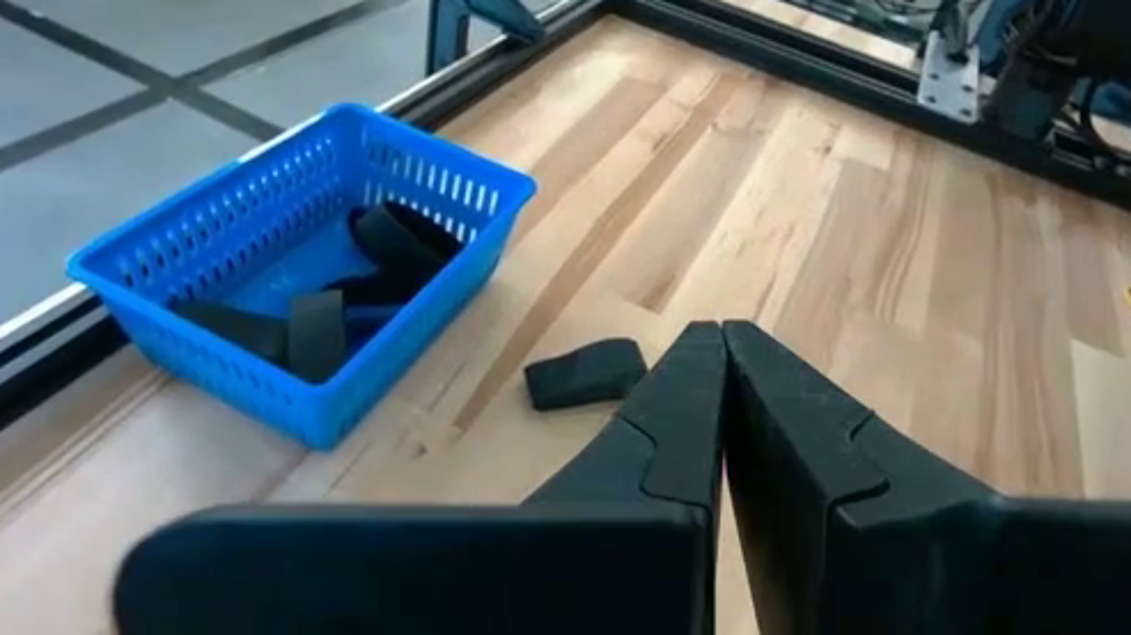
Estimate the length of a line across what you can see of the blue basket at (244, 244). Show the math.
Real size ≈ 14.9 cm
Edge pixels: (182, 375), (410, 126)
Apparent size = √((410 − 182)² + (375 − 126)²) = 338 px
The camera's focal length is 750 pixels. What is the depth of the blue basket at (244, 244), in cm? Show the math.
Distance = focal length × real size ÷ apparent size = 750 × 14.9 ÷ 338 = 33.1 cm
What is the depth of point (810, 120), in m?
0.60
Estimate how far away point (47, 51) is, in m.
1.92
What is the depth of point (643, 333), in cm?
37.3
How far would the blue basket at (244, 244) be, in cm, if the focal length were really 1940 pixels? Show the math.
Distance = focal length × real size ÷ apparent size = 1940 × 14.9 ÷ 338 = 85.5 cm
